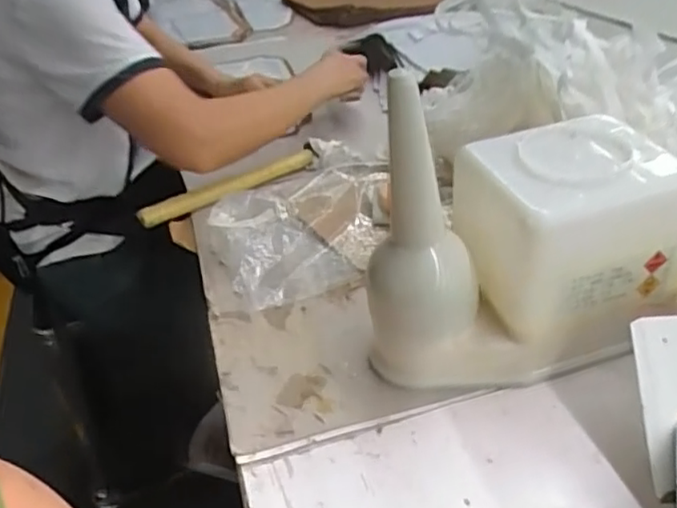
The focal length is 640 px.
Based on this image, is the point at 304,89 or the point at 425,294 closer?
the point at 425,294

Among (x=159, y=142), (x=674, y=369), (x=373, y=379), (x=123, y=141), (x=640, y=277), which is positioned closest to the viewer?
(x=674, y=369)

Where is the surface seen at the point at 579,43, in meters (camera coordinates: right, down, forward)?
(0.228, -0.199, 0.600)

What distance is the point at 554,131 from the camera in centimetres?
50.3

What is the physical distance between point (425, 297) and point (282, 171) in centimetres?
40.8

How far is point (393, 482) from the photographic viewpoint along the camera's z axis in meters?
0.452

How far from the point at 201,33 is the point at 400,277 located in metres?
0.979

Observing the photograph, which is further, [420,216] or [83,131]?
[83,131]

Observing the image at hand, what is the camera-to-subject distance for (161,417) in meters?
1.142

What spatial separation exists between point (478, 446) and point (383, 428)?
0.241ft

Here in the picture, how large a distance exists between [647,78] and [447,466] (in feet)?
1.355

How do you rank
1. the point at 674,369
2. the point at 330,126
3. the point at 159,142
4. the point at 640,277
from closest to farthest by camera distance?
the point at 674,369
the point at 640,277
the point at 159,142
the point at 330,126

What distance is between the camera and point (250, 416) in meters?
0.515

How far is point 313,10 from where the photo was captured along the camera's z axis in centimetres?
130.7

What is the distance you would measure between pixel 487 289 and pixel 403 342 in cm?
8.2

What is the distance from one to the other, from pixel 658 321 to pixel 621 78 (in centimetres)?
27.6

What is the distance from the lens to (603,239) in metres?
0.448

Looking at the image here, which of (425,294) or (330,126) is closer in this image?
(425,294)

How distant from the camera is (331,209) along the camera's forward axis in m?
0.697

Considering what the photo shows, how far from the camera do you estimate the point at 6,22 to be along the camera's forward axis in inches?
28.90

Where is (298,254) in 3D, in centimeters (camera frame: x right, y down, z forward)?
(-4.0, 0.0, 64.7)

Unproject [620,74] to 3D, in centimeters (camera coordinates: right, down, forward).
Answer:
(26.7, -17.0, 59.8)

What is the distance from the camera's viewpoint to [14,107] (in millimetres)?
809
